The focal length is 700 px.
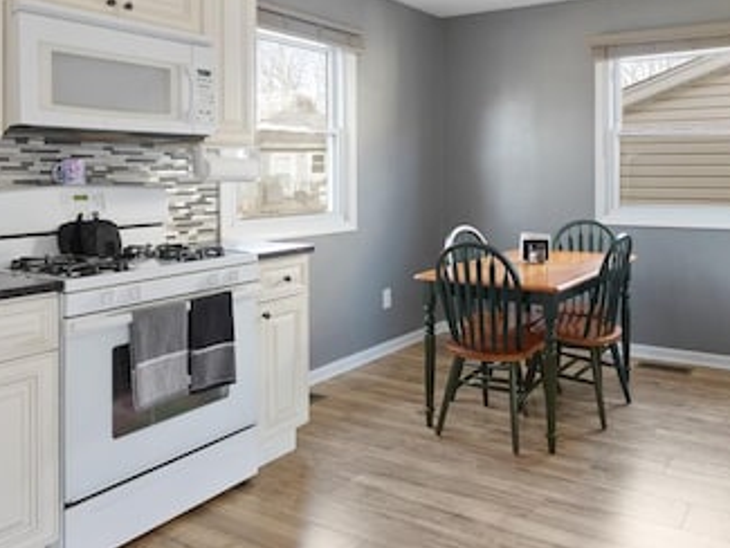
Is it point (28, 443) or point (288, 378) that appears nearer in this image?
point (28, 443)

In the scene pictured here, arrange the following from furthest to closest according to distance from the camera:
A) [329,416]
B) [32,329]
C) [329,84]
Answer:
1. [329,84]
2. [329,416]
3. [32,329]

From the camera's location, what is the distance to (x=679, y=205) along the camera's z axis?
4180mm

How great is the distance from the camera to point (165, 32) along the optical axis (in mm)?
2826

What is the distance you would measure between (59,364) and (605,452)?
213 cm

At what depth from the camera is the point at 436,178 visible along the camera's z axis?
5187mm

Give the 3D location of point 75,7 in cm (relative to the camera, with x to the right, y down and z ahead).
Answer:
(-101, -96, 261)

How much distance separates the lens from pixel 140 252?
9.55 feet

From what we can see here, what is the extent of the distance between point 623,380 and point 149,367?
2.33 meters

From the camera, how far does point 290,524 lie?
103 inches

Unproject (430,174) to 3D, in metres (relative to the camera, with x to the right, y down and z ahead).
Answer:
(0.49, -0.74, 5.12)

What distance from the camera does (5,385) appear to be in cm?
224

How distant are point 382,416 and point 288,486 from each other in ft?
2.63

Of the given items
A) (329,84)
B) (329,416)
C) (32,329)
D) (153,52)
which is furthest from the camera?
(329,84)

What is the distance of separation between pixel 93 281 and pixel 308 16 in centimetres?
221

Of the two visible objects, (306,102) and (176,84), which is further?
(306,102)

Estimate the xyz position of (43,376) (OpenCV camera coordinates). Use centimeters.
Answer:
(-94, 29, 232)

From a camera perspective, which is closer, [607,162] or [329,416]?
[329,416]

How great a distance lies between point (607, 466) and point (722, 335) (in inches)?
67.3

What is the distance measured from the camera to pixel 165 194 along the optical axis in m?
3.22

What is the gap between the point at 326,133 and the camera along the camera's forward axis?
433 centimetres

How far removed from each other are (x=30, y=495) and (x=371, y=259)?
264 cm

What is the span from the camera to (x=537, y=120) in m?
4.67
